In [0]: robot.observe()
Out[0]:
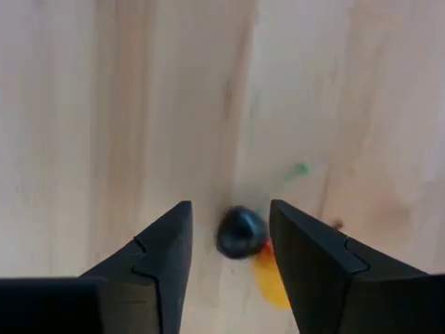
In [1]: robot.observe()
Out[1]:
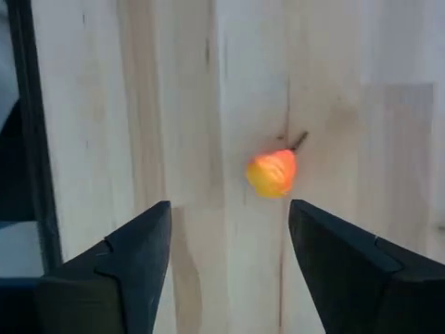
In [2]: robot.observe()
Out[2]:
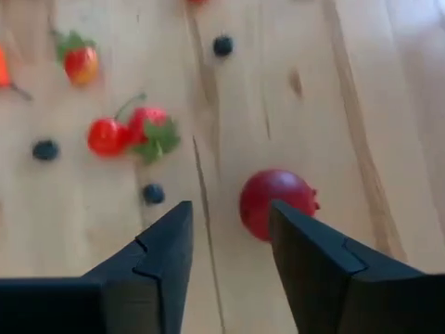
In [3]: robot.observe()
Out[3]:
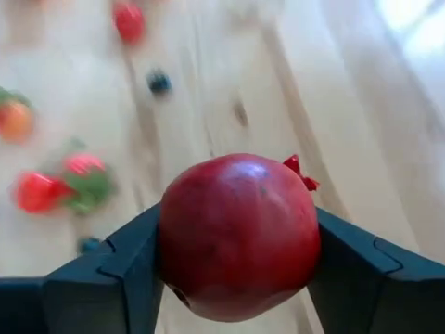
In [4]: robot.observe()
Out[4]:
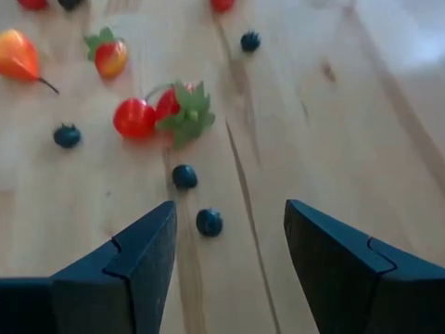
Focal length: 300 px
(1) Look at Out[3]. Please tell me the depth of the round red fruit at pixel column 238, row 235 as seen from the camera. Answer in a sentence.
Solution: The round red fruit at pixel column 238, row 235 sits 7.3 centimetres from the camera.
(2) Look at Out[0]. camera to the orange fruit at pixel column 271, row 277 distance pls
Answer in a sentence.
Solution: Seen from the camera, the orange fruit at pixel column 271, row 277 lies at a depth of 15.4 centimetres.
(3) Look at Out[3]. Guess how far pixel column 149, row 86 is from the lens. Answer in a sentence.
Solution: The depth of pixel column 149, row 86 is 21.5 centimetres.
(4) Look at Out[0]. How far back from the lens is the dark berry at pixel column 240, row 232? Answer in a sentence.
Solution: The picture puts the dark berry at pixel column 240, row 232 at a depth of 14.1 centimetres.
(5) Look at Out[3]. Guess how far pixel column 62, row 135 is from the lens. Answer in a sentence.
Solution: Along the camera's viewing axis, pixel column 62, row 135 is 20.2 centimetres out.
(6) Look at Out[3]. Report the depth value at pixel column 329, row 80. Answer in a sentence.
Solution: The scene depth at pixel column 329, row 80 is 23.4 centimetres.
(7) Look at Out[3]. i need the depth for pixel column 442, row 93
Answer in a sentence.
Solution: The camera is separated from pixel column 442, row 93 by 24.1 centimetres.
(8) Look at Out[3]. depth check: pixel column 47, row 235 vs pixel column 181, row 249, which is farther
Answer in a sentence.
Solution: Of pixel column 47, row 235 and pixel column 181, row 249, the more distant from the viewpoint is pixel column 47, row 235.
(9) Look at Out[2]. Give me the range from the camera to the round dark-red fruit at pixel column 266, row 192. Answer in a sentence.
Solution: The round dark-red fruit at pixel column 266, row 192 lies at roughly 18.1 centimetres from the camera.
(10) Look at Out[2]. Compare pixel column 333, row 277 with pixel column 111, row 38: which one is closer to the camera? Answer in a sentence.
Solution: Checking pixel column 333, row 277 against pixel column 111, row 38, the one with less depth is pixel column 333, row 277.
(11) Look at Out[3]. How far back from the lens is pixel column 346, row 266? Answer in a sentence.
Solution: From the lens, pixel column 346, row 266 is about 7.5 centimetres away.
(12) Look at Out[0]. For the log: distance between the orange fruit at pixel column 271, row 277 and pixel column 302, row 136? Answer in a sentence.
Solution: Pixel column 302, row 136 lies at a distance from the orange fruit at pixel column 271, row 277 of about 7.1 centimetres.
